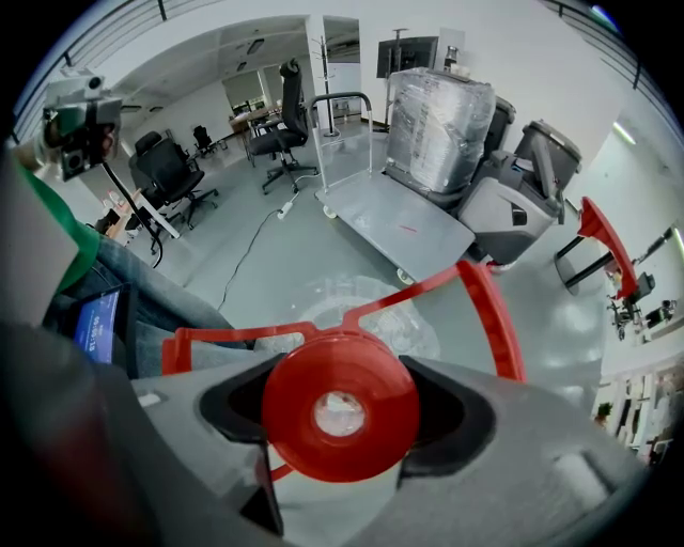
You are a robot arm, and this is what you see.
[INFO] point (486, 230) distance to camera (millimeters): 826
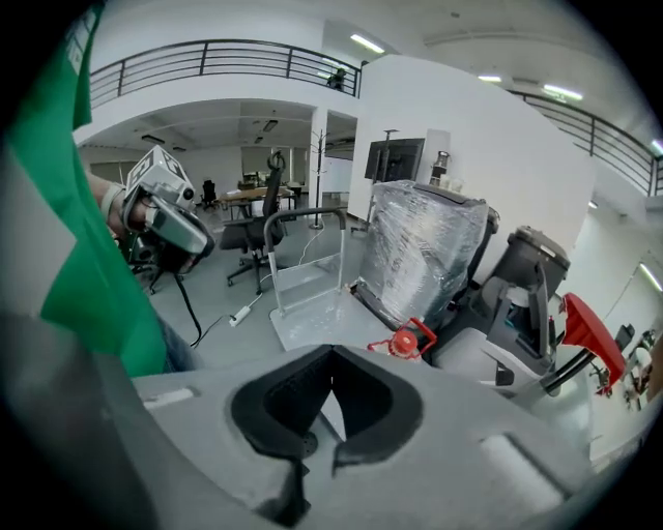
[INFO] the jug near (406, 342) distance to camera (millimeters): 371
